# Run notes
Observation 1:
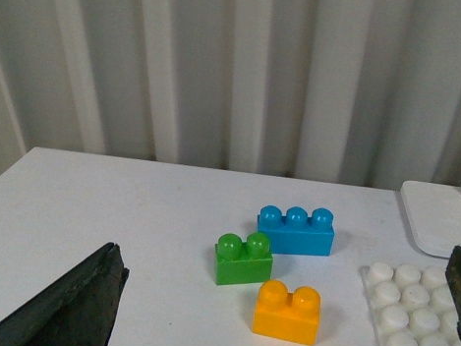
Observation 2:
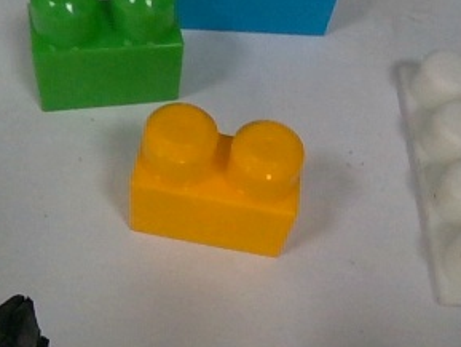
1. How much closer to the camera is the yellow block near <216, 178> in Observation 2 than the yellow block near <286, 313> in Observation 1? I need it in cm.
14.8 cm.
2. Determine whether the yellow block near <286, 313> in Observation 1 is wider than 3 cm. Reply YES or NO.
YES.
